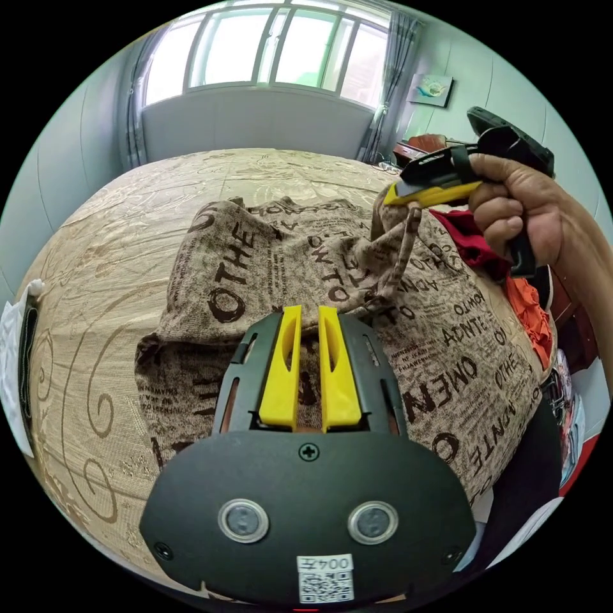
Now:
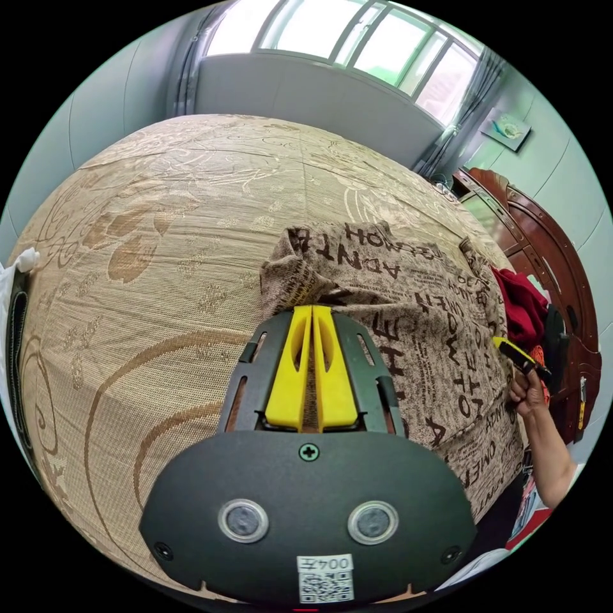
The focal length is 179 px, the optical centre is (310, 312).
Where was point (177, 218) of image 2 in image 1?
[134, 237]
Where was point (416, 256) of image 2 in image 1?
[314, 211]
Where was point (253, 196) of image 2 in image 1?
[181, 212]
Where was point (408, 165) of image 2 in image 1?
[350, 156]
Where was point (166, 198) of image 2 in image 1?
[127, 229]
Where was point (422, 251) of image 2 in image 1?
[322, 207]
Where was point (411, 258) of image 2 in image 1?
[307, 214]
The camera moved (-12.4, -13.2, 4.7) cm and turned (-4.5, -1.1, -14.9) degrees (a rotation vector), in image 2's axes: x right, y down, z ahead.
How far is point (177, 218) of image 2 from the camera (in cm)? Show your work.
Match in image 1: (134, 237)
Lens distortion: too large to triangulate
Depth by eye ≈ 18.5 cm
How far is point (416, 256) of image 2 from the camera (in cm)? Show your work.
Match in image 1: (314, 211)
Lens distortion: too large to triangulate
Depth by eye ≈ 29.6 cm
